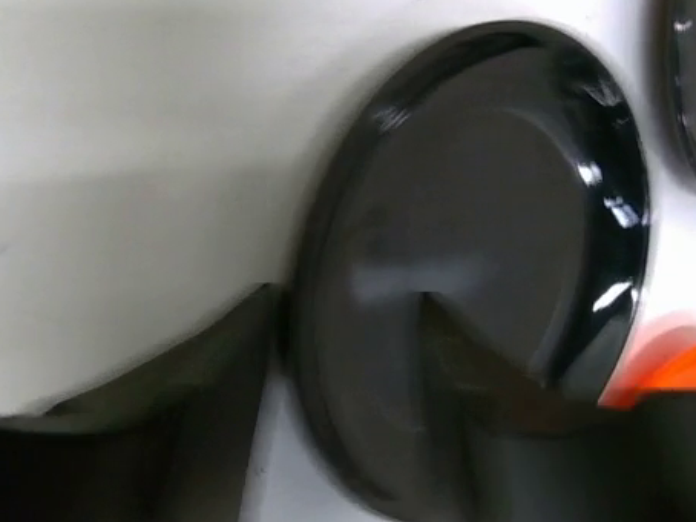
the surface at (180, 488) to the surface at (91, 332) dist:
0.06 m.
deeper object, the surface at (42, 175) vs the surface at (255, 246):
The surface at (255, 246).
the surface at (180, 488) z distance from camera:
0.08 m.
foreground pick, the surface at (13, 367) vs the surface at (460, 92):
The surface at (13, 367).
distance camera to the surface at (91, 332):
0.13 m.
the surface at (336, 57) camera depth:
0.15 m.
